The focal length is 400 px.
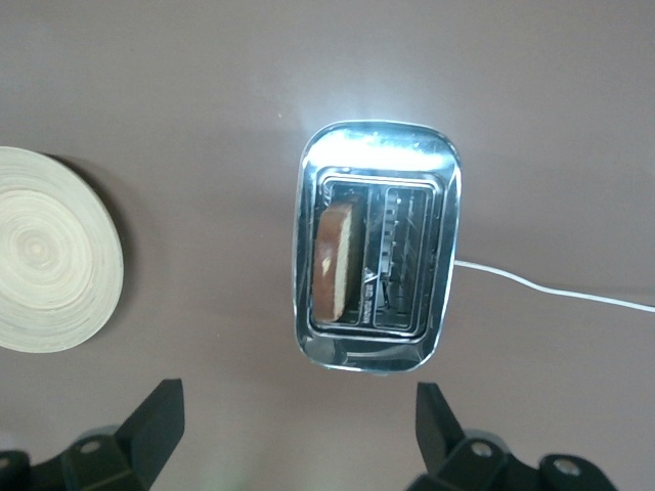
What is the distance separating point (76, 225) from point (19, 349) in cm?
21.8

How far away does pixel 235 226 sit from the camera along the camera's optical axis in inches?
22.48

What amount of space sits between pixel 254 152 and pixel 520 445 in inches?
23.80

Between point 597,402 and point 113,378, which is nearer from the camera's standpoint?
point 597,402

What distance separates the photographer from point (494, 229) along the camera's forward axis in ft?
1.794

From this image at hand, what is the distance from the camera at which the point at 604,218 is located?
53.3 centimetres

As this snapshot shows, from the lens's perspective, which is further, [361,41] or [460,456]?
[361,41]

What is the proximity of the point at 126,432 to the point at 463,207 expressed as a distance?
1.656 ft

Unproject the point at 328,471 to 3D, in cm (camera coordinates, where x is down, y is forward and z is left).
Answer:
(37.3, 65.6, 0.4)

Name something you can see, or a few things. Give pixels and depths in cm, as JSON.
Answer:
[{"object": "toaster", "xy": [377, 251], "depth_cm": 37.6}, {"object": "table", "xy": [553, 332], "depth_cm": 57.3}]

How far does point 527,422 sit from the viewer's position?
609mm

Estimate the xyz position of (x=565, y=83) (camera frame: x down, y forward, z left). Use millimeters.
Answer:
(-209, 500, -300)

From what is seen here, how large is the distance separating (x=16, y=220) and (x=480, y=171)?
2.204 ft

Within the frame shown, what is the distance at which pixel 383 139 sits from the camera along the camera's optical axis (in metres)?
0.353

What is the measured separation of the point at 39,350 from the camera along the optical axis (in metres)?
0.599

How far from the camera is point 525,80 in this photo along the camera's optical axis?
0.503 metres

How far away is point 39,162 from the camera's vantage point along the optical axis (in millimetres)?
534

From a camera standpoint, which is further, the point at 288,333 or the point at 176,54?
the point at 288,333
